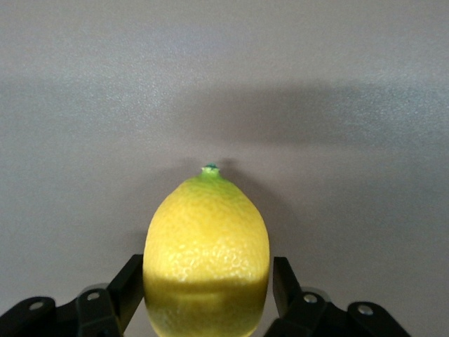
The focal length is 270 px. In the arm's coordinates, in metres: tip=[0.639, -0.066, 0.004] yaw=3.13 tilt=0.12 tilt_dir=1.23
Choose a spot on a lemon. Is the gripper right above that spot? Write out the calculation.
Lemon: at (206, 254)
Spot straight below the gripper: (210, 267)
Gap right in the image ~ 0.005 m
Gap up in the image ~ 0.039 m
Image right, in the arm's axes = (cos(yaw), sin(yaw)) = (cos(3.13), sin(3.13)) = (-1.000, 0.012)
Image up, in the arm's axes = (-sin(yaw), cos(yaw)) = (-0.012, -1.000)
Move = gap right * image right + gap up * image up = 0.005 * (-1.000, 0.012) + 0.039 * (-0.012, -1.000) = (-0.005, -0.039) m
New position = tip + move = (0.639, -0.066) + (-0.005, -0.039) = (0.634, -0.105) m
Length of the move = sqrt((-0.005)**2 + (-0.039)**2) = 0.039 m
Lined up (within 0.02 m)? 0.039 >= 0.02, so no
